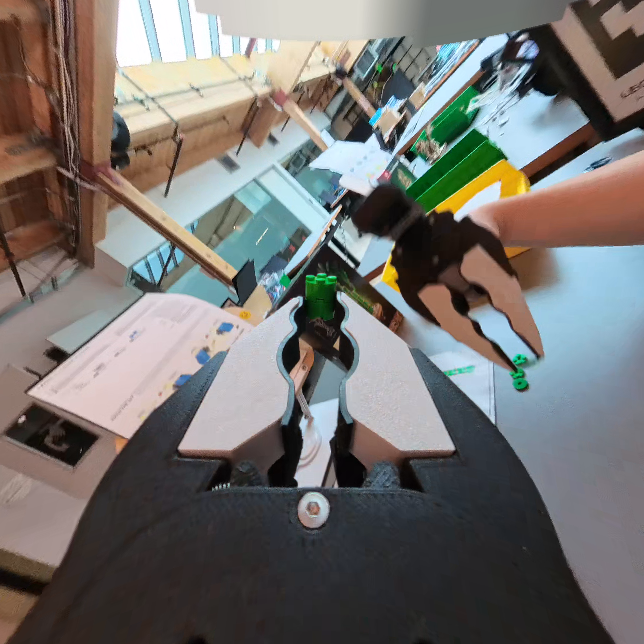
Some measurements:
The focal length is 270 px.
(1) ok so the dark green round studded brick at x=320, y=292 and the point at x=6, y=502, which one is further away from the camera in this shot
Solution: The point at x=6, y=502.
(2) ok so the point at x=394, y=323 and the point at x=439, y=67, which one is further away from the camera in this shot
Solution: The point at x=439, y=67.
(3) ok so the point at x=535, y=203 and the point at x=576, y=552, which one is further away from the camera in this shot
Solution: The point at x=535, y=203.
